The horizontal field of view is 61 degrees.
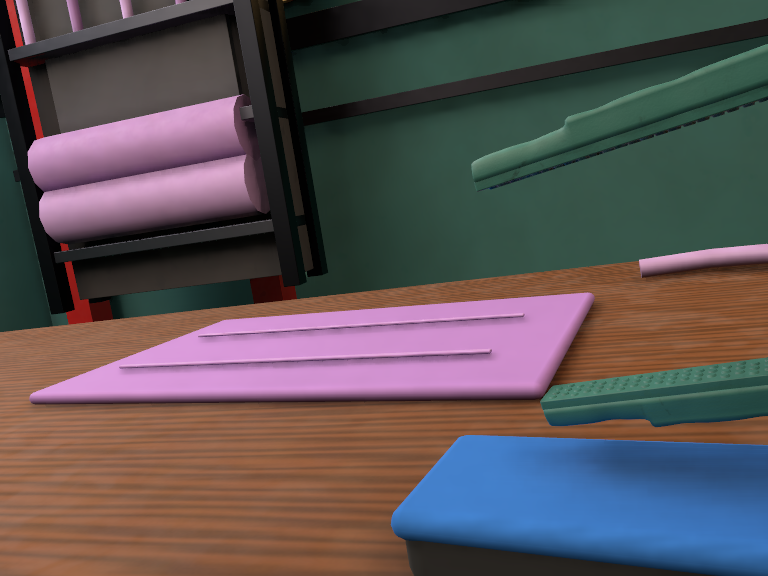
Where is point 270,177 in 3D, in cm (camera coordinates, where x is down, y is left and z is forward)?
(-26.0, 26.7, 154.4)

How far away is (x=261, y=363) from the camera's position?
588 mm

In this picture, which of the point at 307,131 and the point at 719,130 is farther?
the point at 307,131

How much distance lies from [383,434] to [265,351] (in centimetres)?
26.3

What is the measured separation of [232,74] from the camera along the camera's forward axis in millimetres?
1595

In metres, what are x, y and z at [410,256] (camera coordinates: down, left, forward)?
(-0.097, -0.082, 2.026)

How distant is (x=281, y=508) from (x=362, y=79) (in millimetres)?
1802

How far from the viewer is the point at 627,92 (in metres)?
1.780

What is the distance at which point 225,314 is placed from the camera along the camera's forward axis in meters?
1.007

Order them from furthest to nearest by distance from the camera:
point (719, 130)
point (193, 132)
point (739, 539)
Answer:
point (719, 130) > point (193, 132) > point (739, 539)

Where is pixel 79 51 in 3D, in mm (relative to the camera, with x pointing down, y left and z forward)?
(-611, 787, 1696)

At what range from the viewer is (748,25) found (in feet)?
5.300

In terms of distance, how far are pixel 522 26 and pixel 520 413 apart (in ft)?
5.446

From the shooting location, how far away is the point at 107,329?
1044 mm

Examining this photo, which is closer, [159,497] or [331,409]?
[159,497]

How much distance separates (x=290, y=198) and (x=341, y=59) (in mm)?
629

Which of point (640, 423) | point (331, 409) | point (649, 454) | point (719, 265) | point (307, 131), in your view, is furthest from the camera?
point (307, 131)

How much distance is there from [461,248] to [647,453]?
1749 millimetres

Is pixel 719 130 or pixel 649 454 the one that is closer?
pixel 649 454

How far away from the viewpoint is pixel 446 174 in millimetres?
1952

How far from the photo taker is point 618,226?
184.8 cm

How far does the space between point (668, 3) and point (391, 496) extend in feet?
5.886

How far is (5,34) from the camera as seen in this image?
5.539 feet
